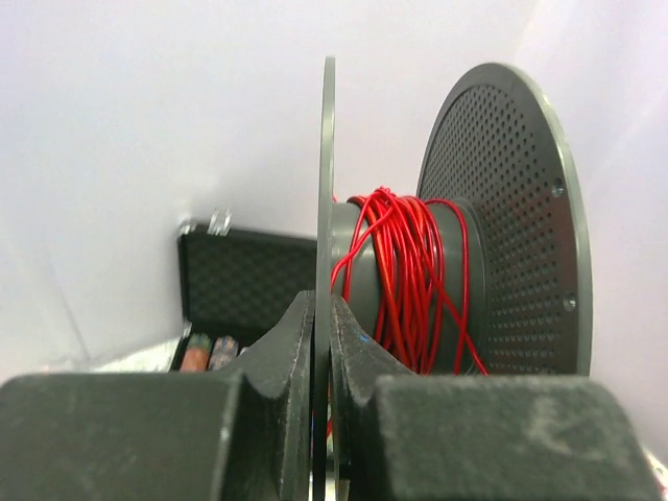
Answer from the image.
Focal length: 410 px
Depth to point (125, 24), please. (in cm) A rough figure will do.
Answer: 41 centimetres or so.
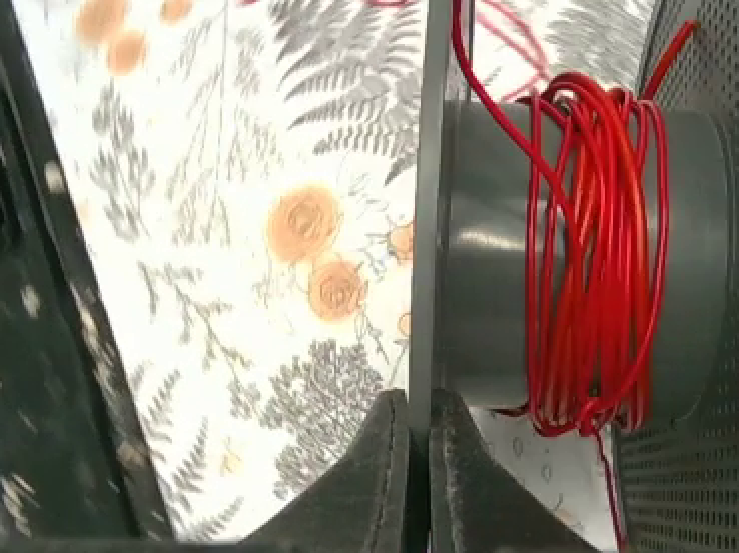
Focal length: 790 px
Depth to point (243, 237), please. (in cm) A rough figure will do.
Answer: 40 centimetres or so.
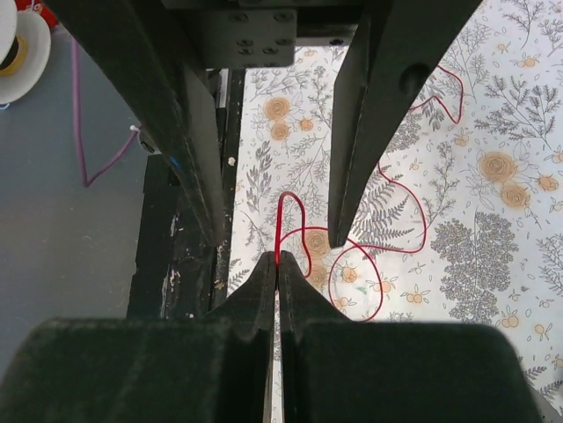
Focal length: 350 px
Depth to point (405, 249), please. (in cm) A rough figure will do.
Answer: 41 centimetres or so.
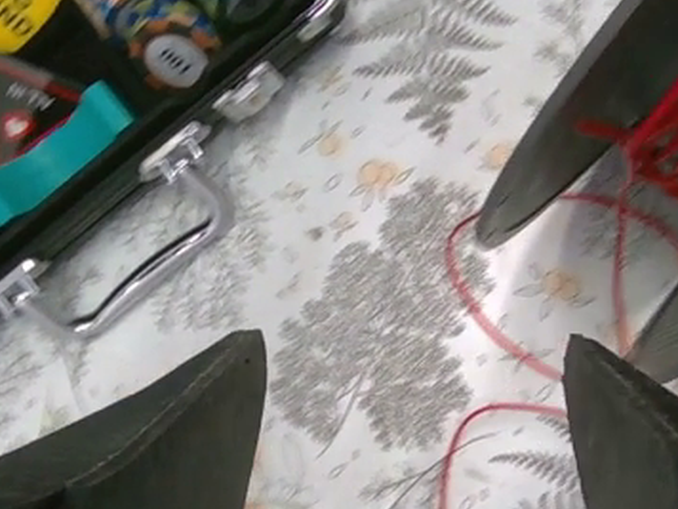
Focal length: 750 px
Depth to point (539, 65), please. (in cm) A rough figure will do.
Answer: 33 centimetres or so.
